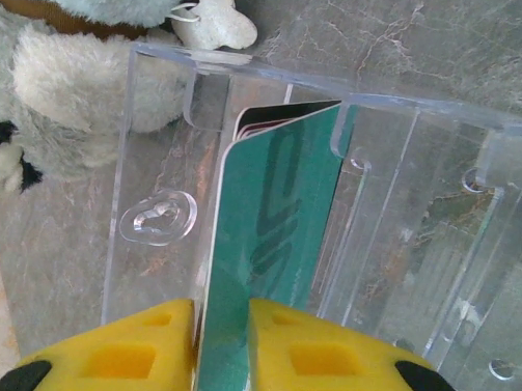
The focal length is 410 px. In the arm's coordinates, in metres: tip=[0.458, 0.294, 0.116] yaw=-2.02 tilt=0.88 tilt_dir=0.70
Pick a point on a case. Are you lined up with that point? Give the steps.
Case: pixel (435, 261)
Going straight down, the gripper lands at: (400, 234)
Offset right in the image: about 0.013 m
Offset up in the image: about -0.008 m
Image right, in the arm's axes = (cos(yaw), sin(yaw)) = (cos(-2.02), sin(-2.02)) = (-0.434, -0.901)
Image up, in the arm's axes = (-sin(yaw), cos(yaw)) = (0.901, -0.434)
Move = offset right * image right + offset up * image up = 0.013 * (-0.434, -0.901) + (-0.008) * (0.901, -0.434) = (-0.013, -0.008) m
Goal = tip + move = (0.458, 0.294) + (-0.013, -0.008) = (0.445, 0.286) m
Distance to move = sqrt((-0.013)^2 + (-0.008)^2) = 0.015 m
Lined up (within 0.02 m)? 0.015 < 0.02, so yes
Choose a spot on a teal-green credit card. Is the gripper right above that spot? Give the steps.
Teal-green credit card: pixel (280, 174)
Going straight down, the gripper lands at: (400, 234)
Offset right in the image: about 0.012 m (measured in the arm's xy plane; from this camera angle, the point appears left of the landing spot)
Offset up in the image: about 0.033 m
Image right, in the arm's axes = (cos(yaw), sin(yaw)) = (cos(-2.02), sin(-2.02)) = (-0.434, -0.901)
Image up, in the arm's axes = (-sin(yaw), cos(yaw)) = (0.901, -0.434)
Move = offset right * image right + offset up * image up = 0.012 * (-0.434, -0.901) + 0.033 * (0.901, -0.434) = (0.025, -0.025) m
Goal = tip + move = (0.458, 0.294) + (0.025, -0.025) = (0.483, 0.269) m
Distance to move = sqrt(0.025^2 + (-0.025)^2) = 0.035 m
Lined up (within 0.02 m)? 0.035 >= 0.02, so no
